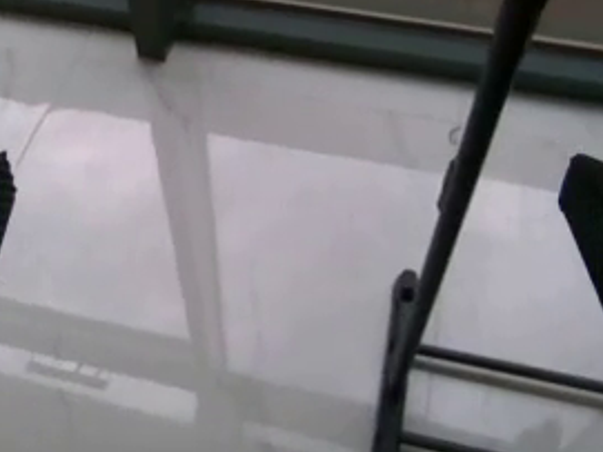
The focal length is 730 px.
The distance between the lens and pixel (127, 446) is 3.3 ft.
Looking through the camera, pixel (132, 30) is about 4.5 ft away.
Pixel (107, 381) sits 3.5 ft from the camera.
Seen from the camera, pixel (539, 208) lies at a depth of 4.0 ft.
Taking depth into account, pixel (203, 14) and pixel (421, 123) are 1.6 ft apart.
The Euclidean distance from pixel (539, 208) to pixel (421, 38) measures 1.3 ft.
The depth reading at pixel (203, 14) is 4.7 ft.
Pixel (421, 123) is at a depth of 4.3 ft.
